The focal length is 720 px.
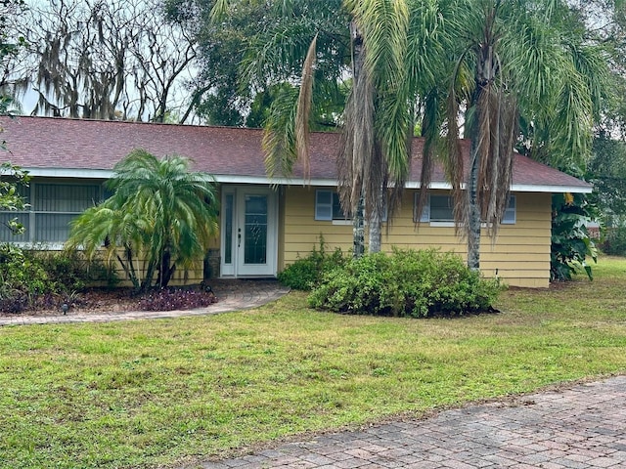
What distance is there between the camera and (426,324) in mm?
10805

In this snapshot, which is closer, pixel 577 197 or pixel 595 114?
pixel 595 114

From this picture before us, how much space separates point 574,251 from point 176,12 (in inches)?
619

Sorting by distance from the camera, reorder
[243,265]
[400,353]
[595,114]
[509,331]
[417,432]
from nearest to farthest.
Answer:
[417,432] → [400,353] → [509,331] → [595,114] → [243,265]

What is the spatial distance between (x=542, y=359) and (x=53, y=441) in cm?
546

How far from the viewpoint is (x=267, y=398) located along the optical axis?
6.36 metres

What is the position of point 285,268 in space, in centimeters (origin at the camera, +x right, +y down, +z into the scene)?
(-61, 74, 1575)

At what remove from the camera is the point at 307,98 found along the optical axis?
12484 mm

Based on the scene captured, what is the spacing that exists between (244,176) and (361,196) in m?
2.78

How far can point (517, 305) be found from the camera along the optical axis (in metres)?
13.6

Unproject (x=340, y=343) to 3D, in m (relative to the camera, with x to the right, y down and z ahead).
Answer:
(0.35, 1.36, 8.98)

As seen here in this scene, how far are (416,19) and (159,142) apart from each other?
21.9ft

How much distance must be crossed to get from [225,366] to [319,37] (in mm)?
8061

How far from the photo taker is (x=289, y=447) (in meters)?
5.05

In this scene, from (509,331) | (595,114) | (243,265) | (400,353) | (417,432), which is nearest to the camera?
(417,432)

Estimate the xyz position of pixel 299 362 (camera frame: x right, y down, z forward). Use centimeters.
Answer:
(-14, 139, 782)

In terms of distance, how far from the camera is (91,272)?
13547mm

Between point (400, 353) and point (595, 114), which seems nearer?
point (400, 353)

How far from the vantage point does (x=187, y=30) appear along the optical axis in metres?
26.5

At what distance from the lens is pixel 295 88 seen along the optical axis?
1381cm

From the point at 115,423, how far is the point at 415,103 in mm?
8470

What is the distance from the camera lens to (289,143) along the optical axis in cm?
1344

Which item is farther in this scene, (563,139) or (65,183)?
(65,183)
